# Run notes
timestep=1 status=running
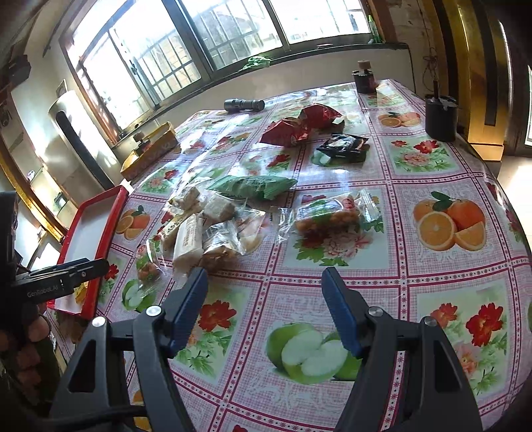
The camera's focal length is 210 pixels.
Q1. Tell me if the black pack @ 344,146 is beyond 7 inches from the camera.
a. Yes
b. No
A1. a.

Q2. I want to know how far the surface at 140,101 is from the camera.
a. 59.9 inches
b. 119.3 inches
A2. a.

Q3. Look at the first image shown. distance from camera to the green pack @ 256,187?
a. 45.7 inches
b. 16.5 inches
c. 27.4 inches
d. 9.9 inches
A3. d.

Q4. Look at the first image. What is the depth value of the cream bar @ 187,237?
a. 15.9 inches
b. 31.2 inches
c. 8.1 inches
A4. c.

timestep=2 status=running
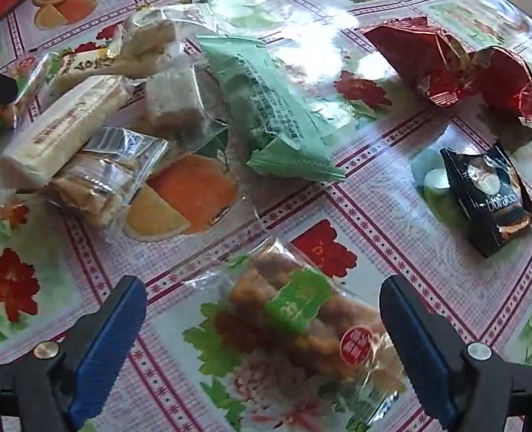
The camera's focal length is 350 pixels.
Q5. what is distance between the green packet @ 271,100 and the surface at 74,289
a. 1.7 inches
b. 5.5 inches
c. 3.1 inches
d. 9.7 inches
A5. b.

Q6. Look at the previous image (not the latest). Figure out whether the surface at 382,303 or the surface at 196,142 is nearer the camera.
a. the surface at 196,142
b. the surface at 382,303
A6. b.

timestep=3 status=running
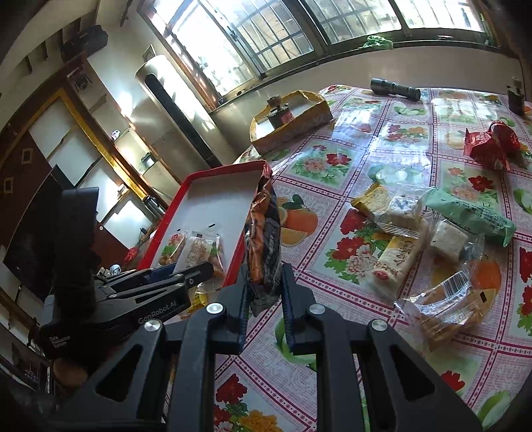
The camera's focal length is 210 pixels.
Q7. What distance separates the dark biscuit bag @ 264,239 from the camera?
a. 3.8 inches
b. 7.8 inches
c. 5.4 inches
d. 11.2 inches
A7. a.

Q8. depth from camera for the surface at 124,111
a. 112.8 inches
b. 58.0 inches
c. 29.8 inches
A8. b.

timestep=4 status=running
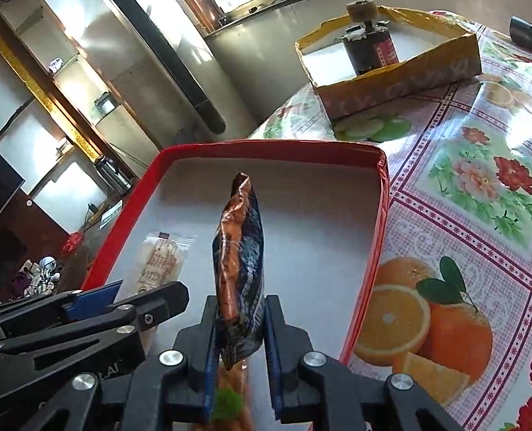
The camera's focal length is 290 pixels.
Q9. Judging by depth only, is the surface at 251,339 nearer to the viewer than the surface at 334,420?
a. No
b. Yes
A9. a.

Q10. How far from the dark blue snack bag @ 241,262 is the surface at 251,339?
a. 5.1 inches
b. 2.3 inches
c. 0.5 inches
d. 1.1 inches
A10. d.

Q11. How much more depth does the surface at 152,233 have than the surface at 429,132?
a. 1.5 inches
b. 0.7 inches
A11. a.

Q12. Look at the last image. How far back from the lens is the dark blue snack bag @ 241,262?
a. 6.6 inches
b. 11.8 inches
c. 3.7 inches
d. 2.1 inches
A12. c.

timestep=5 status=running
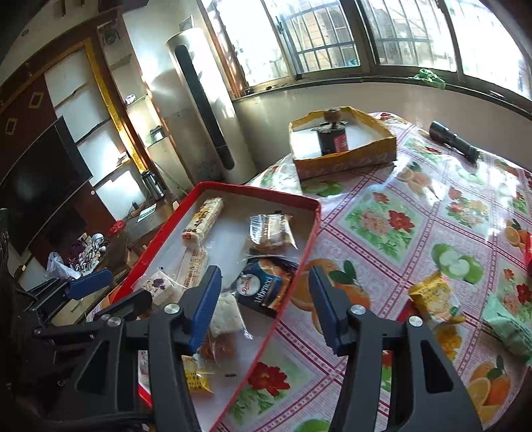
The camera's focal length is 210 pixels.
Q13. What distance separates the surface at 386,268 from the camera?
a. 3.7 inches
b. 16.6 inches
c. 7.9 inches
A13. c.

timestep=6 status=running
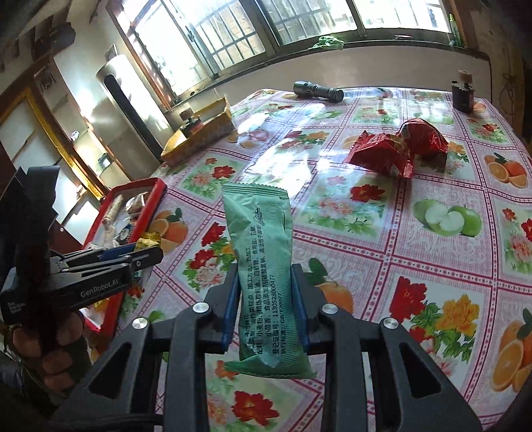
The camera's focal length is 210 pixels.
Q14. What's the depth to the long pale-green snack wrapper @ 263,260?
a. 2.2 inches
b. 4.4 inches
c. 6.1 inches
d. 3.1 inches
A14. b.

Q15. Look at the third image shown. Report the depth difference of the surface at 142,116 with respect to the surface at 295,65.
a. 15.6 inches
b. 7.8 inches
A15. a.

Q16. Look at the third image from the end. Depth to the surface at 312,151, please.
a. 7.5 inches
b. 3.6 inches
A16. a.

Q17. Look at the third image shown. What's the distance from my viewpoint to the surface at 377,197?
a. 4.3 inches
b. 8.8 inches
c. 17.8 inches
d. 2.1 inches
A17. b.

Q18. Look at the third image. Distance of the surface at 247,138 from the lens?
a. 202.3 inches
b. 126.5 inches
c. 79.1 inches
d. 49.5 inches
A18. c.

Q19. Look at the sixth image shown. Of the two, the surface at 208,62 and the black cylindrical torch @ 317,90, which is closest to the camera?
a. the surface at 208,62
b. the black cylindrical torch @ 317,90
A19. b.

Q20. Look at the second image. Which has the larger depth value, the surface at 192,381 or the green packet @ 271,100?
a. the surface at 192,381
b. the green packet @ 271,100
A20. b.

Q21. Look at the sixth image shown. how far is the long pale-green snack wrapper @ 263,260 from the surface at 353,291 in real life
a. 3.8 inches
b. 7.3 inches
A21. a.

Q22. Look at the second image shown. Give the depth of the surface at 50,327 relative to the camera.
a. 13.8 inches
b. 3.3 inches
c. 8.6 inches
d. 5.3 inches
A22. d.

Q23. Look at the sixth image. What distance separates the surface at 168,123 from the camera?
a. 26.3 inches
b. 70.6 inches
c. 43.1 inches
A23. b.

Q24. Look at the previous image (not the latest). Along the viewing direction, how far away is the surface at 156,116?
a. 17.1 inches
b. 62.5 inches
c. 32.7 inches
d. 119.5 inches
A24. b.

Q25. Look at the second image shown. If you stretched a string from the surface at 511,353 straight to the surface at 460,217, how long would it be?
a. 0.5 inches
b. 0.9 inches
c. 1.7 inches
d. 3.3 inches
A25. d.

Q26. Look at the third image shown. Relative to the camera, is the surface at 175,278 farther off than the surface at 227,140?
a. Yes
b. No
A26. b.

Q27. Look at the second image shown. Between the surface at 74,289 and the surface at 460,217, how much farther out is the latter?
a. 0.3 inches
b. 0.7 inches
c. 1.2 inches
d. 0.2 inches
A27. c.

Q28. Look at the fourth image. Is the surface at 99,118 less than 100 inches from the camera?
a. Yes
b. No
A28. a.

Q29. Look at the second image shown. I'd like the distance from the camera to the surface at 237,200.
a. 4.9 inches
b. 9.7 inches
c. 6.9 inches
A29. c.

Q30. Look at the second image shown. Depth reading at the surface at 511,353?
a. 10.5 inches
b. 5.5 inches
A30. b.

